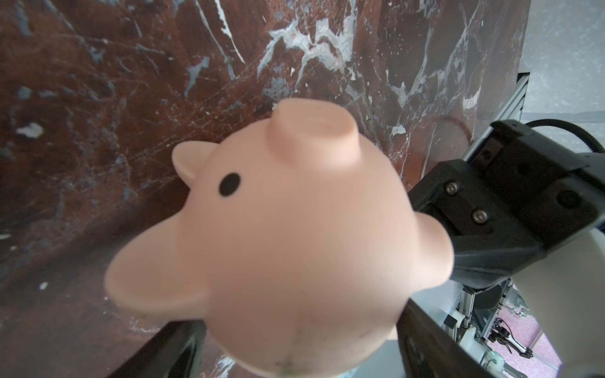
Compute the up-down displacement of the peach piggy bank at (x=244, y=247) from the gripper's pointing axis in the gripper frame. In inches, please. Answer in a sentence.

In the wrist view, the vertical jog that puts the tool tip in line with the peach piggy bank at (x=244, y=247) is 2 in up.

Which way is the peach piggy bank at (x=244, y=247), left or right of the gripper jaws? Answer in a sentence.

Relative to my fingers, the peach piggy bank at (x=244, y=247) is on my left.

